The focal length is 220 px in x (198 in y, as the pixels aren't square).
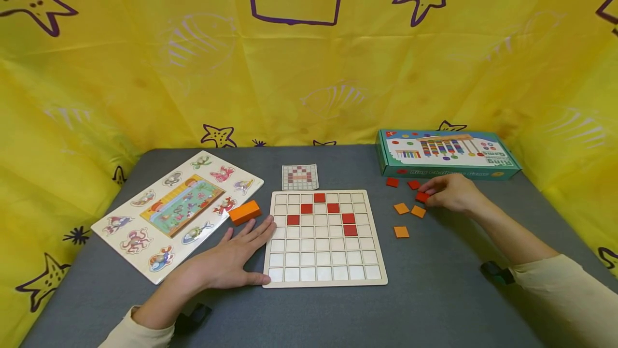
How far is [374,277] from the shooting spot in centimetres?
40.8

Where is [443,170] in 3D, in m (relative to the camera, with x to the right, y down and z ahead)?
(0.317, -0.007, 0.546)

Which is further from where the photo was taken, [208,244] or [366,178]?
[366,178]

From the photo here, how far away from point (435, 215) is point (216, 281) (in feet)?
1.465

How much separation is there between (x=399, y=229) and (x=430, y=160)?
0.684 ft

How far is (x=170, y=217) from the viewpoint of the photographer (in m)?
0.488

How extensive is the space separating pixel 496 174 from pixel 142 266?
794 mm

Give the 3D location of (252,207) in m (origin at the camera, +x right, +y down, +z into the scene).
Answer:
(-0.130, 0.081, 0.484)

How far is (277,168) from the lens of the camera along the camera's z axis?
0.587m

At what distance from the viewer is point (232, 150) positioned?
0.640 metres

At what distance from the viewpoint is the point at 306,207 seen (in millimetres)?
507

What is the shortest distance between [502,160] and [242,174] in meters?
0.636

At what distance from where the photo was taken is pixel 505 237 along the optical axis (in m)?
0.355

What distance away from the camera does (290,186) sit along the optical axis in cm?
55.2

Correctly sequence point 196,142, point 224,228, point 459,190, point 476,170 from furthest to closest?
point 196,142, point 476,170, point 224,228, point 459,190

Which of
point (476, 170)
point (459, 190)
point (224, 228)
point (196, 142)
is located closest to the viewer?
point (459, 190)

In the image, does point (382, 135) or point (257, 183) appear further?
point (382, 135)

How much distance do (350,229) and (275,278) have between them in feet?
0.585

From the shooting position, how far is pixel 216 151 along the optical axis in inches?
25.14

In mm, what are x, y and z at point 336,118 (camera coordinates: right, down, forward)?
(62, -156, 577)

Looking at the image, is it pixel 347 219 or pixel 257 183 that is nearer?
pixel 347 219

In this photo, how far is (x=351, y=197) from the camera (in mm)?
525

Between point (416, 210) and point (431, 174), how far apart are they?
0.116 metres
